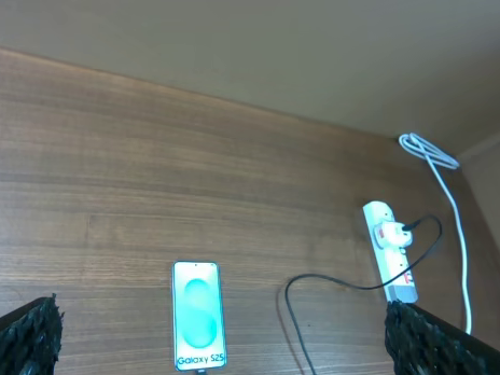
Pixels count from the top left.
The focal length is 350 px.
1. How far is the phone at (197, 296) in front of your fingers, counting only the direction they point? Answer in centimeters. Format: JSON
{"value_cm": 31.3}
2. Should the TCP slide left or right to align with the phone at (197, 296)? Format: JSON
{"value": "left"}
